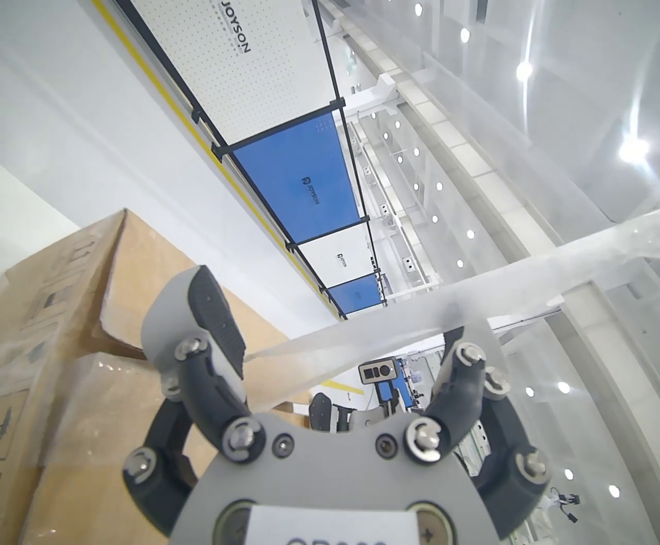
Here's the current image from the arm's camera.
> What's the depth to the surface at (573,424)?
approximately 5.43 m
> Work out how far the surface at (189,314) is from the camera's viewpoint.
approximately 0.08 m
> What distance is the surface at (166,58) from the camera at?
approximately 1.52 m
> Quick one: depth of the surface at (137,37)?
approximately 1.41 m
